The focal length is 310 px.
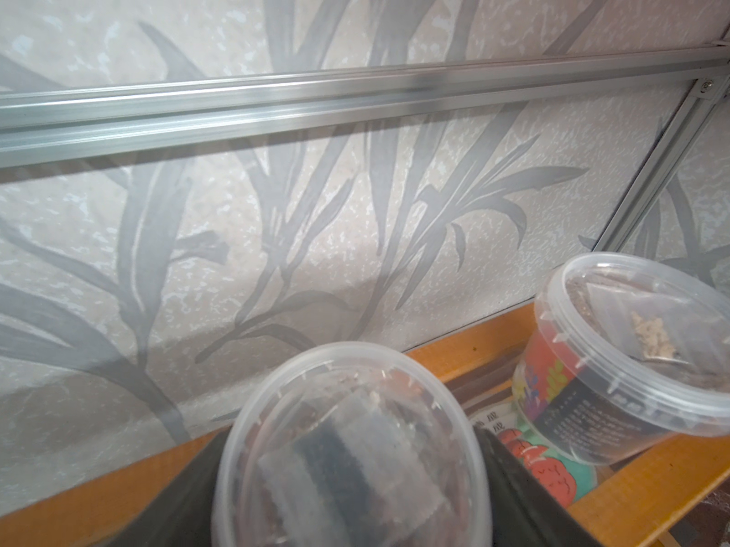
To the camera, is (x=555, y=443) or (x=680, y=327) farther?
(x=555, y=443)

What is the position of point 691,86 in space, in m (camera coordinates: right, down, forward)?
(0.485, -0.261, 0.478)

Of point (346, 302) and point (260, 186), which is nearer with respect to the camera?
point (260, 186)

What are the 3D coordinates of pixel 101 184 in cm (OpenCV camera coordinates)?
(-19.6, -6.2, 21.9)

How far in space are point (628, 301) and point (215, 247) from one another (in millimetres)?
299

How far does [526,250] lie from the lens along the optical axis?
55.8 cm

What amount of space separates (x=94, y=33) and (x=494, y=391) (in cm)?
30.2

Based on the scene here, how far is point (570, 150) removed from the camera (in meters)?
0.452

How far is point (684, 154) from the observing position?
1.678 ft

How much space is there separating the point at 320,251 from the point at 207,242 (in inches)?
4.66

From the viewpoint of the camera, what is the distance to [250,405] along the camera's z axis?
0.277ft

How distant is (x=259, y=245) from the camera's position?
1.018 ft

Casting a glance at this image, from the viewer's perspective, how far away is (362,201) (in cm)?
33.8

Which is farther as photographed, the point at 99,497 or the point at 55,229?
the point at 55,229

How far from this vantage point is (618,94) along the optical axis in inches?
16.80

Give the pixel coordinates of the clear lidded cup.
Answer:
[342,417]

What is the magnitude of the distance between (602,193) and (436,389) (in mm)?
633

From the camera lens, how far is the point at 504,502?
7.4 centimetres
